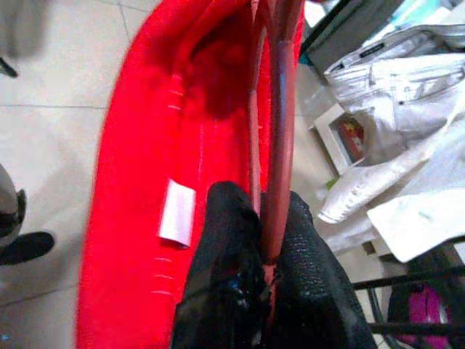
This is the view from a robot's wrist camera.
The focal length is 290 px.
Question: how long is the white label at 179,203
Answer: 30 mm.

Question: The white label at 179,203 width?
Answer: 16 mm.

Question: Tell me the distance between the camera and the white label at 179,203.
Answer: 160 mm.

Question: What distance separates the red cloth at 176,123 from the white label at 179,203?
Answer: 45 mm.

Question: What distance is the red cloth at 176,123 from the camera at?
Answer: 168 mm.

